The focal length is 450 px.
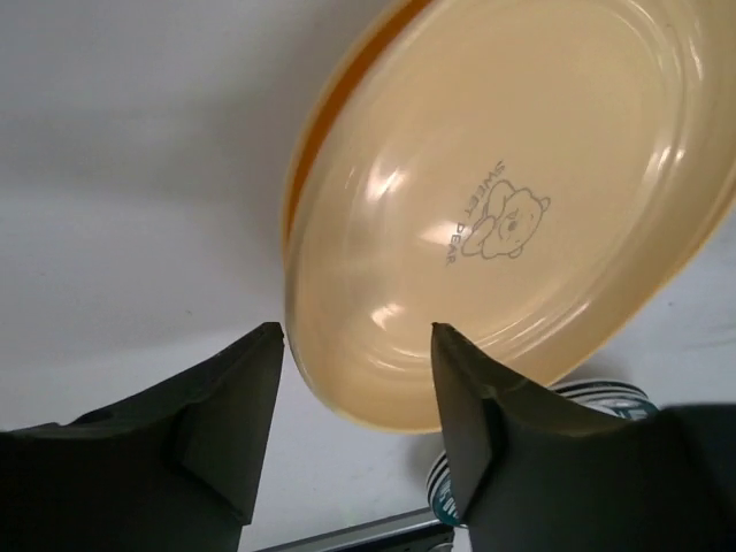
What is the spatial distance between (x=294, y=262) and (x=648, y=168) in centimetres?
16.0

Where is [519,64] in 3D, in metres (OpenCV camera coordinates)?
(0.049, -0.072, 0.148)

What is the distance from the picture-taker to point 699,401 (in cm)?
39.9

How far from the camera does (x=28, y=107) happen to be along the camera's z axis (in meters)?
0.133

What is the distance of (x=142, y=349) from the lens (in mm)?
205

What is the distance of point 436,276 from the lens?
0.624 ft

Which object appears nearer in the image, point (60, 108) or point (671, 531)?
point (671, 531)

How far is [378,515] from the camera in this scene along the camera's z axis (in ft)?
1.278

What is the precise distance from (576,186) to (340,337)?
0.386 feet

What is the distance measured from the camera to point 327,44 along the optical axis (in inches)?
5.55

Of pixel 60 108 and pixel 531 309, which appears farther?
pixel 531 309

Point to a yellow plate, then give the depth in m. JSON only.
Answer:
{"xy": [506, 194], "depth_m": 0.179}

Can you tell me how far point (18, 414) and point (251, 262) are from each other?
0.461ft

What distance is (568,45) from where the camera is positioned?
5.86 inches

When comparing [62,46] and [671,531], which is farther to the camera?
[62,46]

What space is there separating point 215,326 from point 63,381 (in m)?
0.076

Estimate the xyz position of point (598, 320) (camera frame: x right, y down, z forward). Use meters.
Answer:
(0.117, 0.019, 0.231)

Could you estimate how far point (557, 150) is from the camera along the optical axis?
6.87 inches
